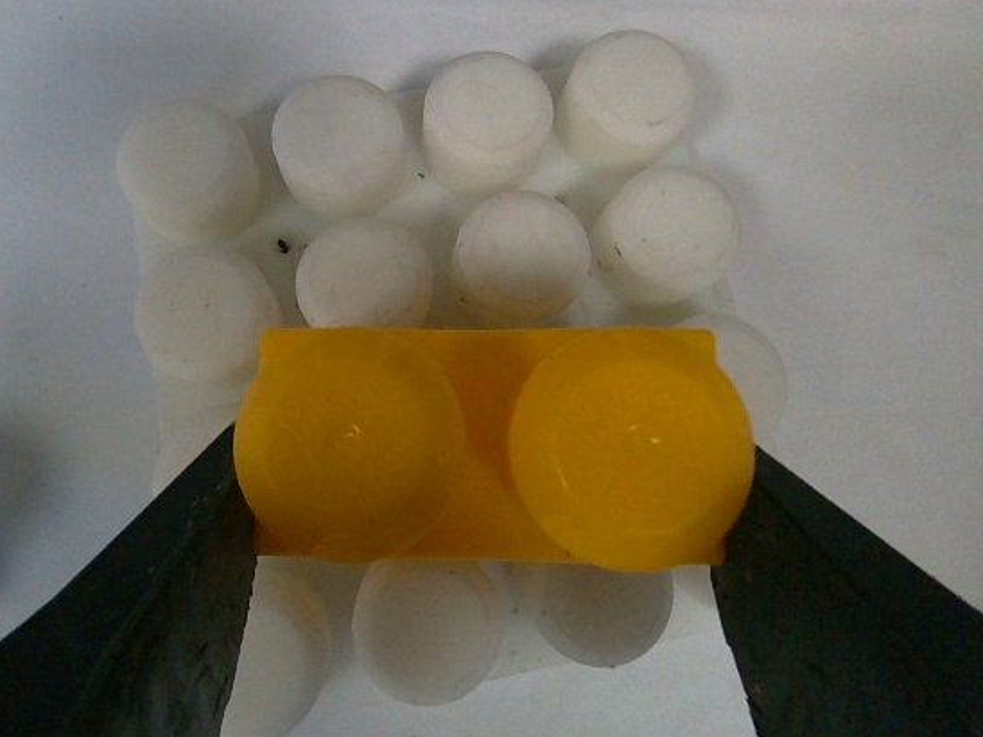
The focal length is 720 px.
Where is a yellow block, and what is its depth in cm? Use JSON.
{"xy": [458, 445], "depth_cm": 8.2}
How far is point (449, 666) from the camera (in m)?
0.123
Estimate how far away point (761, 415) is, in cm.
13.5
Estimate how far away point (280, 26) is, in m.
0.183
